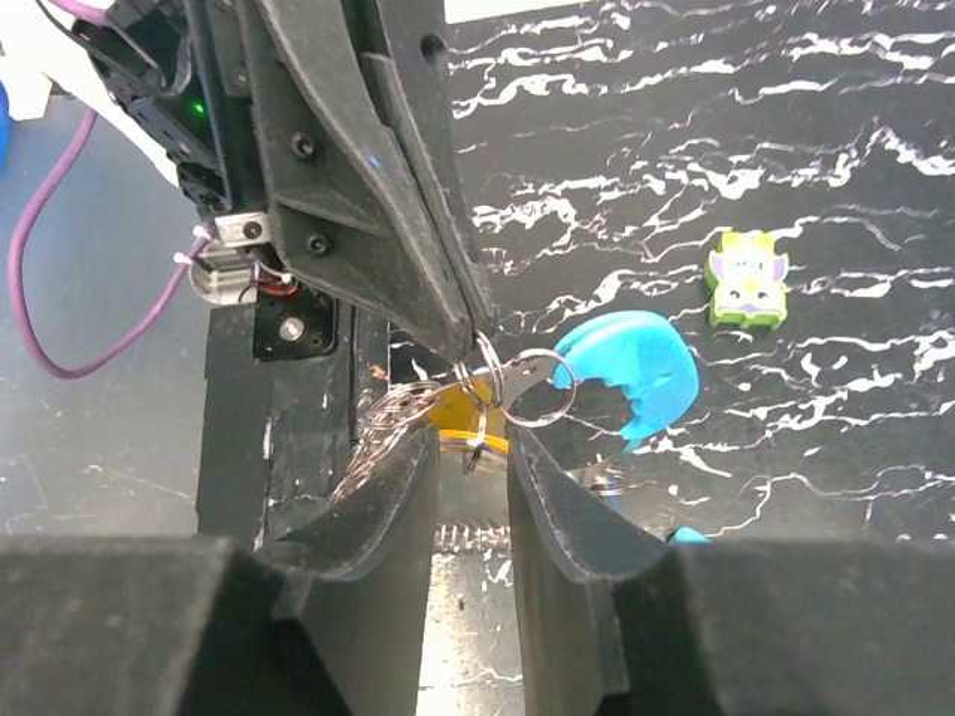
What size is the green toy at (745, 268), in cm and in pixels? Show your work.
Actual span ~ 7.1 cm
Opposite edges: (744, 328), (747, 235)
Span in pixels = sqrt((747 - 744)**2 + (328 - 235)**2) = 93 px
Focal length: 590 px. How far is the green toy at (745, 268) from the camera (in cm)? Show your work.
Distance = focal length * actual span / span in pixels = 590 * 7.1 / 93 = 45.0 cm
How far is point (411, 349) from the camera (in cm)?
45.7
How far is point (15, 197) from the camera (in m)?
0.584
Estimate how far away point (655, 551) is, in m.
0.073
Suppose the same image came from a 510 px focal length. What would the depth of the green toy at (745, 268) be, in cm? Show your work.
Distance = focal length * actual span / span in pixels = 510 * 7.1 / 93 = 38.9 cm
